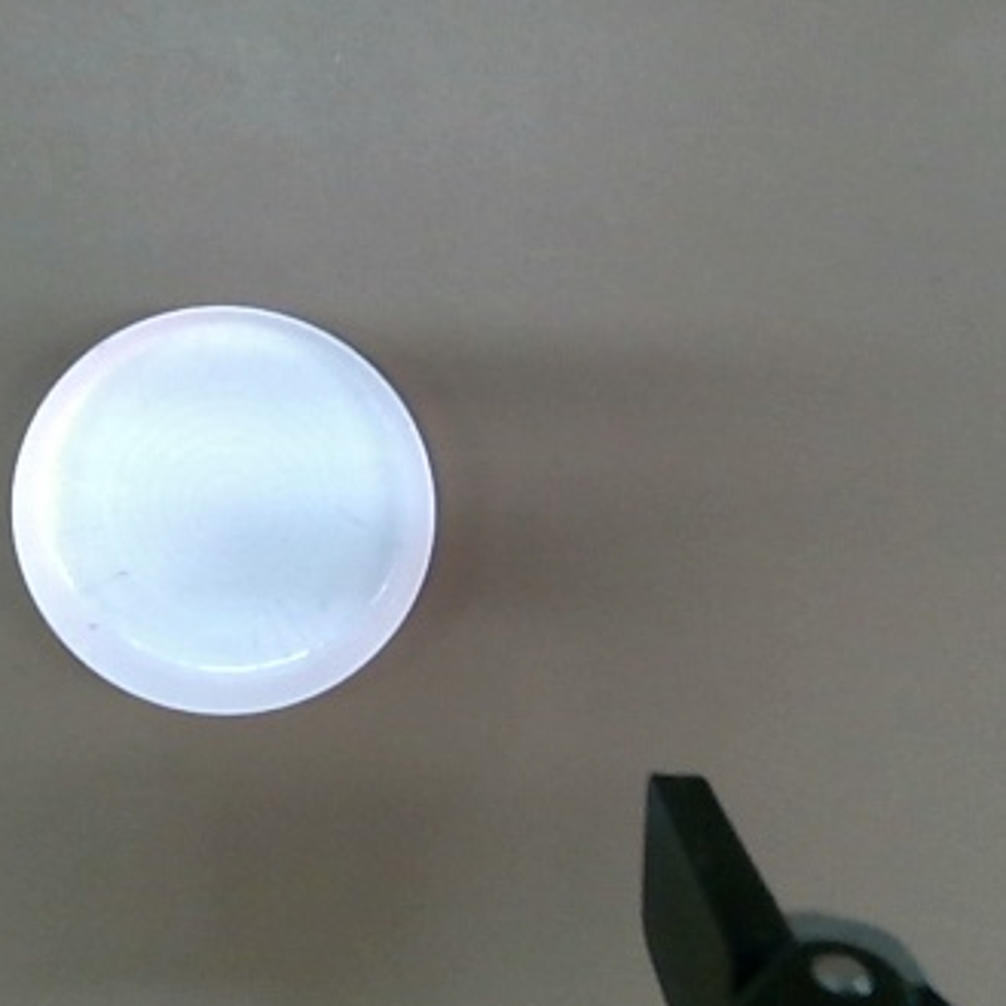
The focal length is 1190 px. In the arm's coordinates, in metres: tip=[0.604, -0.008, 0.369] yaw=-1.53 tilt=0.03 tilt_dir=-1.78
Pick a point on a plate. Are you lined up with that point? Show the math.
Plate: pixel (227, 475)
Going straight down, the gripper lands at: (330, 406)
Gap right in the picture ≈ -0.046 m
Gap up in the picture ≈ -0.030 m
Picture right, in the arm's axes = (cos(yaw), sin(yaw)) = (cos(-1.53), sin(-1.53)) = (0.041, -0.999)
Picture up, in the arm's axes = (-sin(yaw), cos(yaw)) = (0.999, 0.041)
Move = gap right × picture right + gap up × picture up = -0.046 × (0.041, -0.999) + (-0.030) × (0.999, 0.041) = (-0.032, 0.045) m
Goal = tip + move = (0.604, -0.008) + (-0.032, 0.045) = (0.572, 0.037) m
Length of the move = √((-0.032)² + 0.045²) = 0.055 m
Lined up (within 0.02 m)? 0.055 ≥ 0.02, so no
